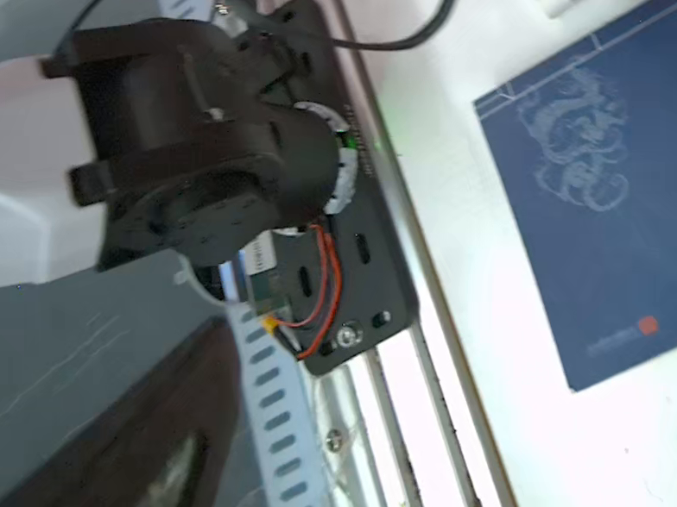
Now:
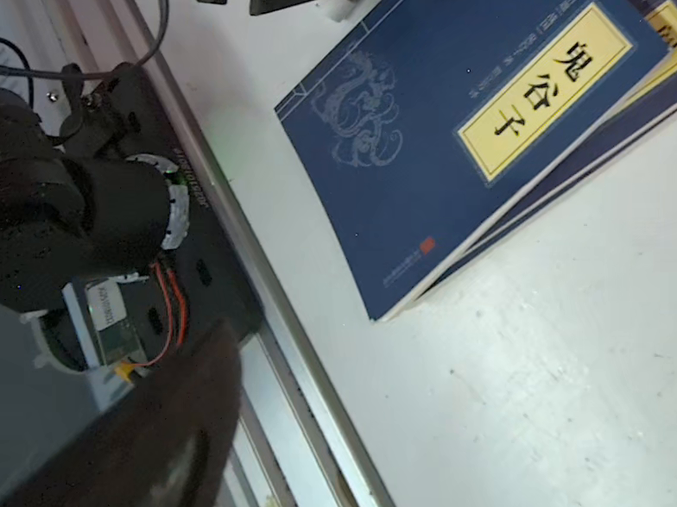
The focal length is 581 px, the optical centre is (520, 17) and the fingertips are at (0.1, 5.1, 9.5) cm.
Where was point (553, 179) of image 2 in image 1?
out of view
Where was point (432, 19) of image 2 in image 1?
out of view
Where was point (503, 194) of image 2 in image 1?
out of view
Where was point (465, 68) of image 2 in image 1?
out of view
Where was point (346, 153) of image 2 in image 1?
[554, 182]
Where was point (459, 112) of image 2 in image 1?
out of view
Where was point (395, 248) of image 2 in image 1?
[607, 316]
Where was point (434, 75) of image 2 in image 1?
out of view
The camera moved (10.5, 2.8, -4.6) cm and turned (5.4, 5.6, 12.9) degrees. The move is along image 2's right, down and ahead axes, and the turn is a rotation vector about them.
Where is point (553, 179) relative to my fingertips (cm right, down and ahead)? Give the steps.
Match in image 1: out of view, so can't triangulate
Depth: about 29.3 cm
Right of the camera: about 1.6 cm
Down from the camera: about 7.6 cm
From the fingertips = (right, down, depth) - fingertips = (1.6, 7.6, 29.3) - (0.1, 5.1, 9.5) = (1.5, 2.5, 19.8) cm
Would the fingertips close on that exact spot? no
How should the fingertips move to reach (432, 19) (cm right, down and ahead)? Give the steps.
Match in image 1: out of view, so can't triangulate
Depth: about 32.8 cm
Right of the camera = (x - centre x) * depth / focal length = (432 - 520) * 32.8 / 581 = -5.0 cm
Down from the camera = (y - centre y) * depth / focal length = (19 - 17) * 32.8 / 581 = 0.1 cm
From the fingertips = (right, down, depth) - fingertips = (-5.0, 0.1, 32.8) - (0.1, 5.1, 9.5) = (-5.1, -5.0, 23.3) cm
Would the fingertips close on that exact spot? no
